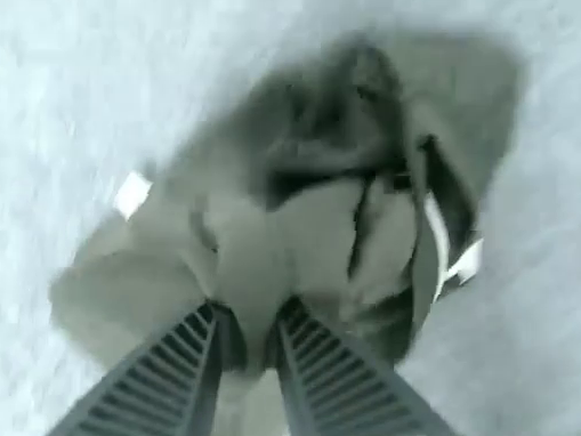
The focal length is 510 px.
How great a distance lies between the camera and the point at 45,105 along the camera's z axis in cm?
30.2

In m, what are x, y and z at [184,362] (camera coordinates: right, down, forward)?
(-0.021, 0.028, 0.100)

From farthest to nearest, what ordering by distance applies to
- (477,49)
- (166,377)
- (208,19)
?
1. (208,19)
2. (477,49)
3. (166,377)

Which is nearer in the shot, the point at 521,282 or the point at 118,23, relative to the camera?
the point at 521,282

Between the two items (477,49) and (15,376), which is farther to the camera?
(15,376)

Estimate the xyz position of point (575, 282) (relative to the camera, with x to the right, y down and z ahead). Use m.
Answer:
(0.141, 0.032, 0.259)

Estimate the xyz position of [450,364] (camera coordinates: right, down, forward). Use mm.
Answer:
(82, 76, 268)

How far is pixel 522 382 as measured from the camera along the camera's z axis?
263 millimetres

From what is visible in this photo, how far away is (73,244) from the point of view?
300mm

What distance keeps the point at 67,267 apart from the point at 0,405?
0.308ft

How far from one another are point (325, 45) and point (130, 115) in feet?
0.39

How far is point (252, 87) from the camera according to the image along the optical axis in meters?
0.28

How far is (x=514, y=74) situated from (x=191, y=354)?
226 mm

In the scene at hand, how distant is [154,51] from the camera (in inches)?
11.48

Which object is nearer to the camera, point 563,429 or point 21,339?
point 563,429

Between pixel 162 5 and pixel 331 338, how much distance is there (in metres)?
0.25

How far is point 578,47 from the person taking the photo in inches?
10.13

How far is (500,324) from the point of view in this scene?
0.868ft

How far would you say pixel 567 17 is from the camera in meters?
0.26

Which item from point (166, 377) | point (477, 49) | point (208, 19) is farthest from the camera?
point (208, 19)

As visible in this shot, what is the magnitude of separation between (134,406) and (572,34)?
0.27 m

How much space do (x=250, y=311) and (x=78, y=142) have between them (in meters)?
0.22

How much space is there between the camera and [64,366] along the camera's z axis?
0.983ft
